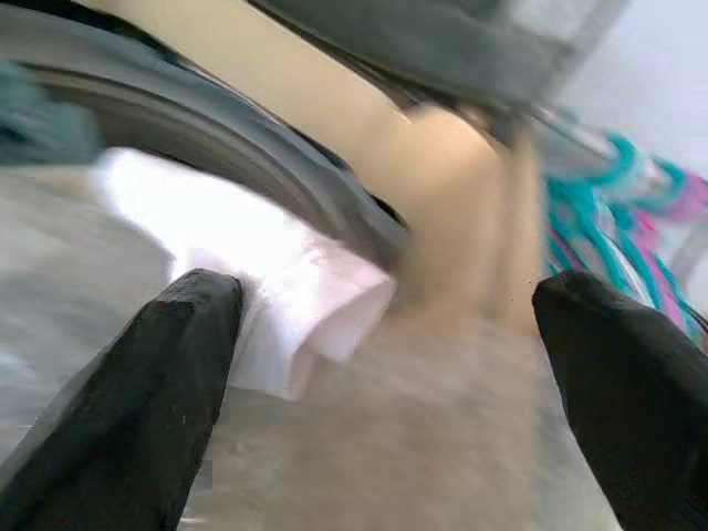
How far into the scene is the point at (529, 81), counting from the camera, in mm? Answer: The distance between the lens and the point at (529, 81) is 314mm.
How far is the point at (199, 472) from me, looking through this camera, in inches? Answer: The point at (199, 472) is at a depth of 3.2in.
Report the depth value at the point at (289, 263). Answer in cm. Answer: Seen from the camera, the point at (289, 263) lies at a depth of 9.7cm.
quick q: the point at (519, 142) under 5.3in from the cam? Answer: No
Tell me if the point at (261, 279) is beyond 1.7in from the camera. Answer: Yes
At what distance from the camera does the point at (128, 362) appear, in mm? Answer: From the lens, the point at (128, 362) is about 62mm away.
